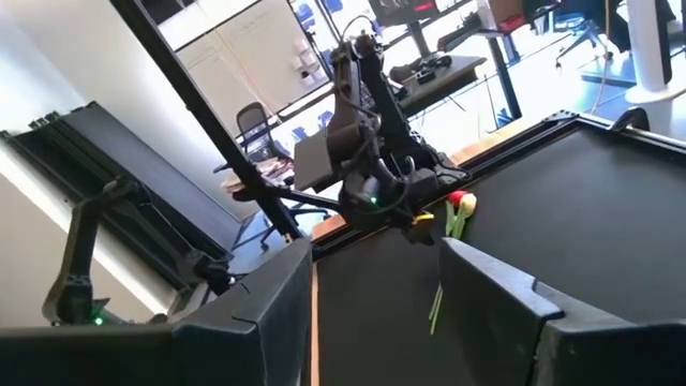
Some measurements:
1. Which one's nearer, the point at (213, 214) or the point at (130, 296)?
The point at (130, 296), I think.
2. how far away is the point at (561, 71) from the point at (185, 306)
About 4.10 m apart.
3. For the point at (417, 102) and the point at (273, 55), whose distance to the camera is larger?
The point at (273, 55).
